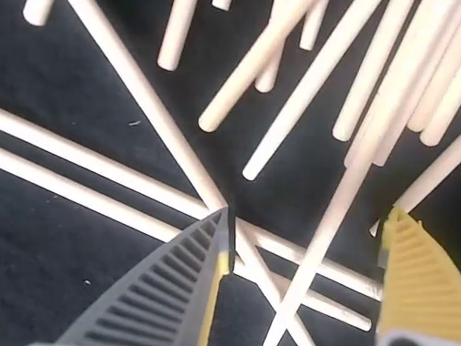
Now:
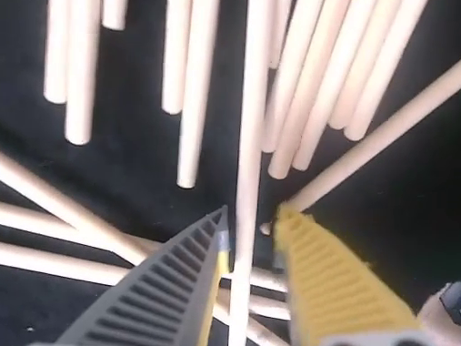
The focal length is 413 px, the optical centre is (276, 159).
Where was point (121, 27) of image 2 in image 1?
[226, 9]
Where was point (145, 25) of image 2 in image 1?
[242, 11]
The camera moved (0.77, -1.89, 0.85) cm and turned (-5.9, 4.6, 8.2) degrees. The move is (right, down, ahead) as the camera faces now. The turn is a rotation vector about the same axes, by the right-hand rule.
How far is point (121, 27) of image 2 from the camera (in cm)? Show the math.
Match in image 1: (226, 9)
Lens distortion: small
Without the rotation = (226, 9) rotated by (5.9, -4.6, -8.2) degrees = (164, -32)
Shift in y = -32 - 27 = -59 px
Pixels from centre = -32 - 159 = -191 px
Depth = (focal length × move down - pixels from centre × move ahead) / shift = (413 × (-1.89) - (-191) × 0.85) / (-59) = (-780.57 - (-162.35)) / (-59) = -618.22 / (-59) = 10.5 cm
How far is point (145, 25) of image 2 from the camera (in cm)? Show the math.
Match in image 1: (242, 11)
Lens distortion: small
Without the rotation = (242, 11) rotated by (5.9, -4.6, -8.2) degrees = (181, -32)
Shift in y = -32 - 25 = -57 px
Pixels from centre = -32 - 159 = -191 px
Depth = (focal length × move down - pixels from centre × move ahead) / shift = (413 × (-1.89) - (-191) × 0.85) / (-57) = (-780.57 - (-162.35)) / (-57) = -618.22 / (-57) = 10.8 cm
